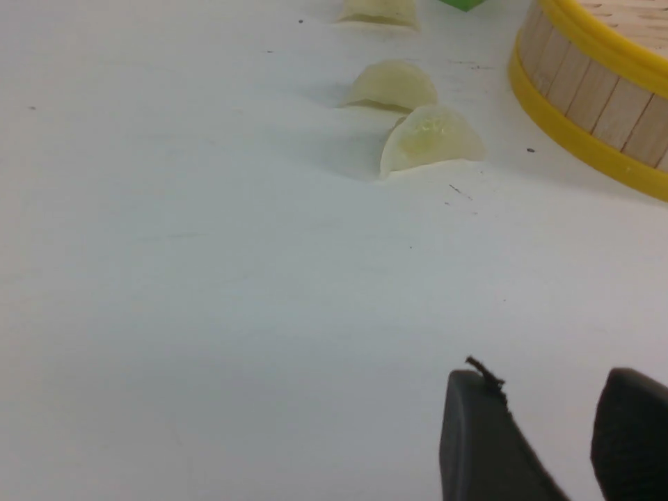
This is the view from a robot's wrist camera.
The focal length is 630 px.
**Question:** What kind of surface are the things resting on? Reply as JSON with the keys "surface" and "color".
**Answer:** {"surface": "flat, smooth tabletop with small dark marks", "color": "white"}

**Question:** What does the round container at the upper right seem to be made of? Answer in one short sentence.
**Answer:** It seems to be made of light wood or bamboo strips with yellow bands.

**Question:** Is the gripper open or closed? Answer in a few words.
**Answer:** It is open.

**Question:** Guess how far the spot at (317, 35) is from the lens. Report lengths in centimetres.
**Answer:** About 44 cm.

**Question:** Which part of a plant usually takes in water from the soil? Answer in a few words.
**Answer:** The roots

